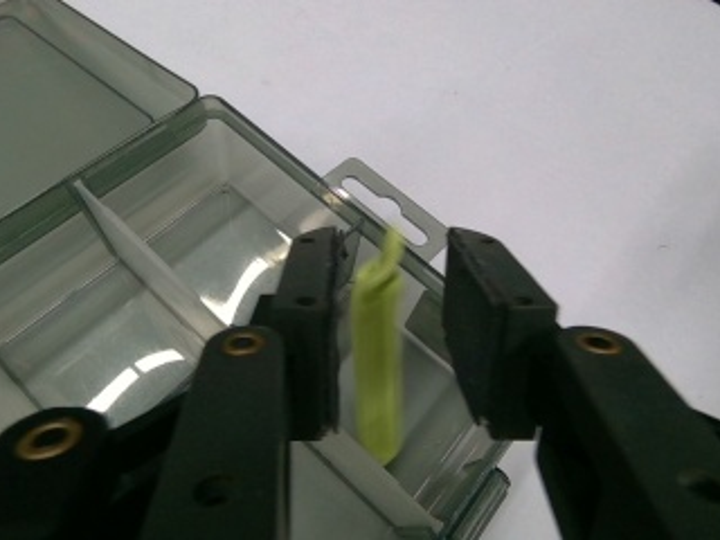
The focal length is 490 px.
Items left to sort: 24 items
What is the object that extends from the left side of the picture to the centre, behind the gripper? A clear plastic compartment box
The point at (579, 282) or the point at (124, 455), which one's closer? the point at (124, 455)
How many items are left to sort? 24 items
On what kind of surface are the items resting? The items are resting on a plain white or pale surface.
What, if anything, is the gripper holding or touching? Nothing clearly; a yellow-green object is between its jaws
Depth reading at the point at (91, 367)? around 0.148 m
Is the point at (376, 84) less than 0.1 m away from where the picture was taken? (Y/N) N
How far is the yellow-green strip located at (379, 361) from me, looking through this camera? around 0.116 m
